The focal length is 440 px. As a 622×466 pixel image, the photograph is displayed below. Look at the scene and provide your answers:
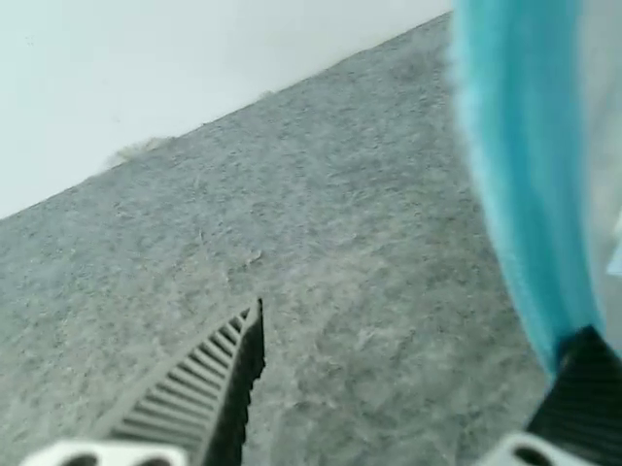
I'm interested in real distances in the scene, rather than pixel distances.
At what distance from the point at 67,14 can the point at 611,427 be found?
0.471 metres

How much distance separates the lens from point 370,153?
36.6 centimetres

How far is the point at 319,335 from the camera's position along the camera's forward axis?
24.6cm

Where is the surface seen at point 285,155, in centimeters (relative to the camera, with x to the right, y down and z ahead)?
(-2.1, -7.1, 39.6)

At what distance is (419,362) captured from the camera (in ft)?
0.722

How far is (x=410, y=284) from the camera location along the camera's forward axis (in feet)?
0.843

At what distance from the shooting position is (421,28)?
534 millimetres

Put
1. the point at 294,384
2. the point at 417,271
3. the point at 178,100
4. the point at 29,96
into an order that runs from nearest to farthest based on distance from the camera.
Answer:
the point at 294,384, the point at 417,271, the point at 29,96, the point at 178,100

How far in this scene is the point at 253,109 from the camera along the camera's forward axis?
0.483 m

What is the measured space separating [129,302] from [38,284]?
3.72 inches

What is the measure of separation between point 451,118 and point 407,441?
275 mm

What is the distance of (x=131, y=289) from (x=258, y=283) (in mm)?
96

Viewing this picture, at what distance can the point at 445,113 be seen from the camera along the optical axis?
38.5cm

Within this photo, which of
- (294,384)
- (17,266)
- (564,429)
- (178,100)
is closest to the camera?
(564,429)

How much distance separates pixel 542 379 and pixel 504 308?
0.041m

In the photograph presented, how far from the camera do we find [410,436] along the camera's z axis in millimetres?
196

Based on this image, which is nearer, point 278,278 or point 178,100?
point 278,278

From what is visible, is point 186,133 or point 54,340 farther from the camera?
point 186,133

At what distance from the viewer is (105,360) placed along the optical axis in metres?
0.269

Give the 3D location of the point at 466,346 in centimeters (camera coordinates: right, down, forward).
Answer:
(7.9, 5.6, 22.1)

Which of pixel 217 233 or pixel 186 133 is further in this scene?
pixel 186 133

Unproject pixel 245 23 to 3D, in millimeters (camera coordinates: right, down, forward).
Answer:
(-67, -222, 464)

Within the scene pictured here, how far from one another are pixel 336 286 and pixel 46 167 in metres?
0.341
